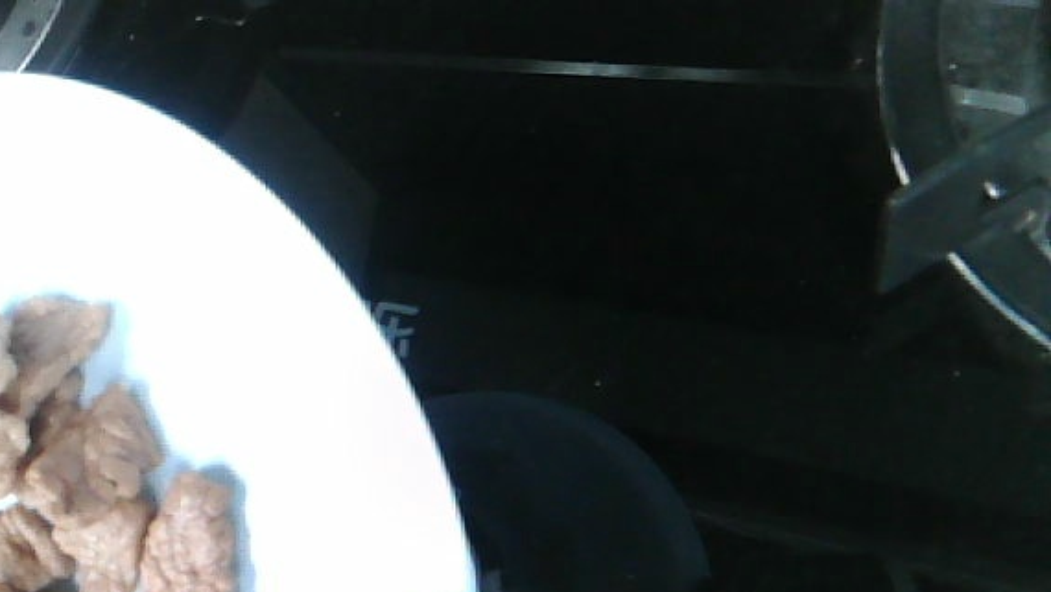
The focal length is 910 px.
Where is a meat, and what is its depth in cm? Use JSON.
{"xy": [188, 561], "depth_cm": 14.4}
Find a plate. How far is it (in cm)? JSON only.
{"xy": [21, 185], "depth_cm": 14.2}
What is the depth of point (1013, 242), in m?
0.20
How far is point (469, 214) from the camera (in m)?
0.26
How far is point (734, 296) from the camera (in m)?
0.23
